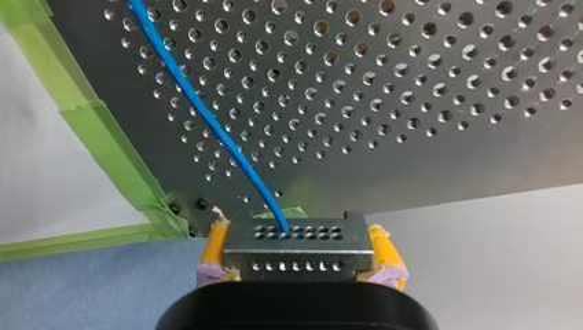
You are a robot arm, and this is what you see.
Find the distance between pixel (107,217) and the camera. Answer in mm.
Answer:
I'd say 415 millimeters.
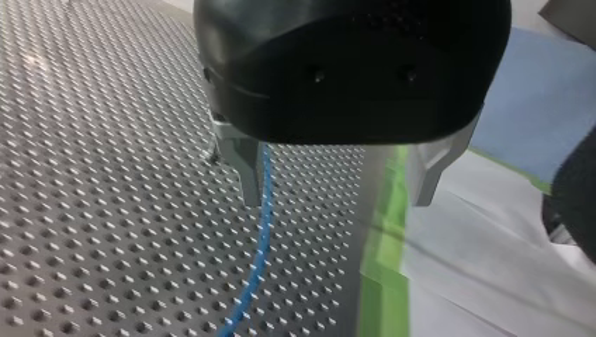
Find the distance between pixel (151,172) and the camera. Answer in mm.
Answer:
I'd say 419 millimeters.
